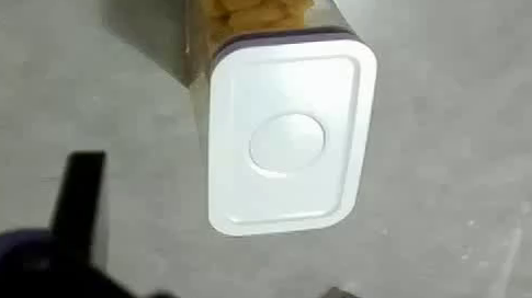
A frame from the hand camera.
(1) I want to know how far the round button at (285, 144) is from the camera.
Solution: 52.8cm
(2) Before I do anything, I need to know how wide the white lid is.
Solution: 10.6cm
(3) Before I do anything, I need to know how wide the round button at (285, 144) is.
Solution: 5.1cm
